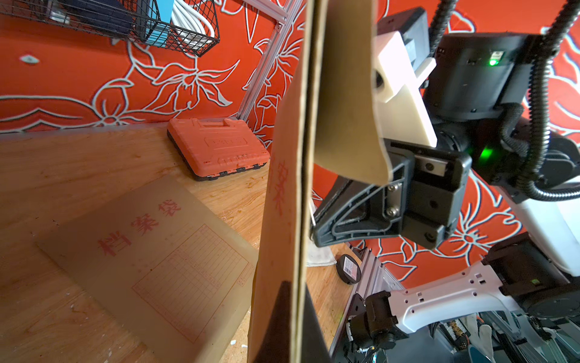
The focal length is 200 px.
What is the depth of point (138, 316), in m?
0.322
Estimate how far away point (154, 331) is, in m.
0.320
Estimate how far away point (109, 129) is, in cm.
50.7
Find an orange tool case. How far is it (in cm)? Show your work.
Location: (220, 148)
Opposite edges: (178, 149), (265, 148)
Size in the image = sqrt((265 - 178)^2 + (149 - 148)^2) = 87 px
Real size ≈ 27.1 cm
Distance from the camera = focal length * real size / size in the image = 200 * 27.1 / 87 = 62.3 cm
